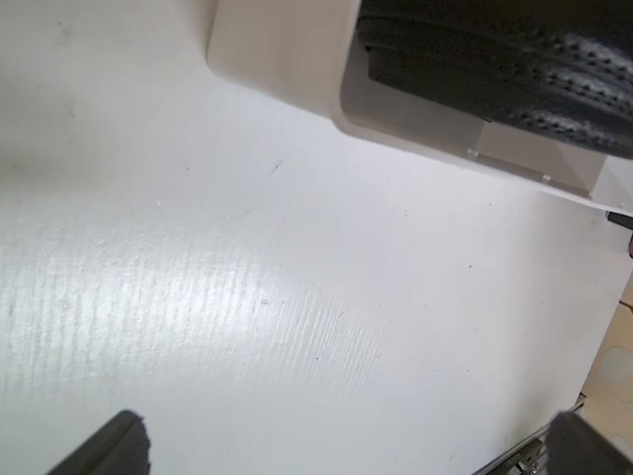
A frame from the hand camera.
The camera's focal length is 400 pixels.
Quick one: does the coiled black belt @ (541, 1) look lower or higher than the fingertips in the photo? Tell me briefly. In the photo, the coiled black belt @ (541, 1) appears higher than the fingertips.
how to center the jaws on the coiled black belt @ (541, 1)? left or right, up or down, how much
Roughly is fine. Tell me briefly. Just 44 millimetres right and 85 millimetres up.
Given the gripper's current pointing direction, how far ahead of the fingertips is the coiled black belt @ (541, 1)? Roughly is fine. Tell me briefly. Roughly 39 millimetres.
